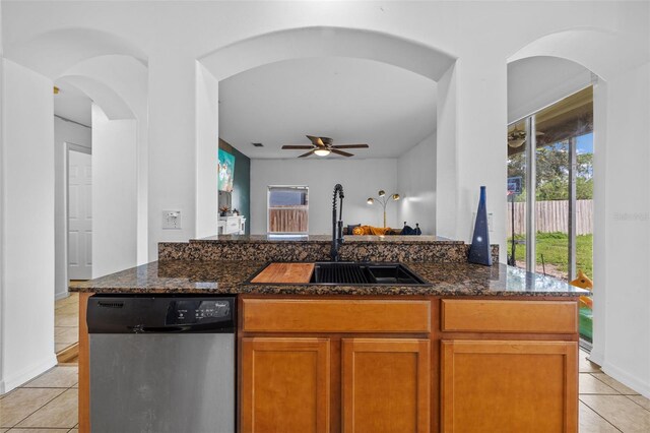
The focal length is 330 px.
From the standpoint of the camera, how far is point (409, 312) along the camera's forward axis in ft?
4.30

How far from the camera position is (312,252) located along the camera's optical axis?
196cm

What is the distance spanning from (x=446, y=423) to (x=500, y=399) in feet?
0.75

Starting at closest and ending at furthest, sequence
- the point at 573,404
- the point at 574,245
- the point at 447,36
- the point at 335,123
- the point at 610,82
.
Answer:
the point at 573,404 < the point at 447,36 < the point at 610,82 < the point at 574,245 < the point at 335,123

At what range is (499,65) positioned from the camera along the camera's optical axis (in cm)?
191

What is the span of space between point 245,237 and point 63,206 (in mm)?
3587

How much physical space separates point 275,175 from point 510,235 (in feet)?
19.0

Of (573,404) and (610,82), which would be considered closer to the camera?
(573,404)

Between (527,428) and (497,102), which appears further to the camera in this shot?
(497,102)

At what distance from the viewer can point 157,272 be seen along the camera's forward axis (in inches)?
62.7

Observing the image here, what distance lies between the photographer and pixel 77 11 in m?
1.91

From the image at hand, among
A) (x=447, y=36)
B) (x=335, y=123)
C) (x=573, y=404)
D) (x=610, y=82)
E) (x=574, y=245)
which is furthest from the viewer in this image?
(x=335, y=123)

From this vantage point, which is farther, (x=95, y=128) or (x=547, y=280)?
(x=95, y=128)

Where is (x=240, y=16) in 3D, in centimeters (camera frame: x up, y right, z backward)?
(115, -49, -191)

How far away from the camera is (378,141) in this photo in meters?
6.48

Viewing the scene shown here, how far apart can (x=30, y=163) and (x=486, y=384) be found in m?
2.94

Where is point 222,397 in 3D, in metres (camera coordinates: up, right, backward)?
(-0.71, -0.40, -1.30)

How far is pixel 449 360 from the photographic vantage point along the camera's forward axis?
130 centimetres

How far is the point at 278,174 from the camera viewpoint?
27.9 feet

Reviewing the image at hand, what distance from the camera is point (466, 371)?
4.26 feet

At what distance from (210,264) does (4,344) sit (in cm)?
150

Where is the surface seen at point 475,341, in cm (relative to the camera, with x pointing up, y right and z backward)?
(-49, 59, -130)

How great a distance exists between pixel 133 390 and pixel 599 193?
10.2 ft
